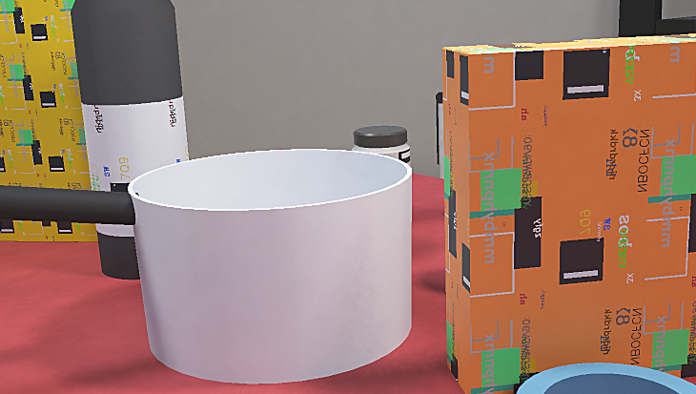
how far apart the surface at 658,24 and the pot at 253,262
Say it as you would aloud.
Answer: Two hundred forty centimetres.
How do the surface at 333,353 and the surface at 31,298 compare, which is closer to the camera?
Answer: The surface at 333,353.
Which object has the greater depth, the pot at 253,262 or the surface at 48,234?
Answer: The surface at 48,234.
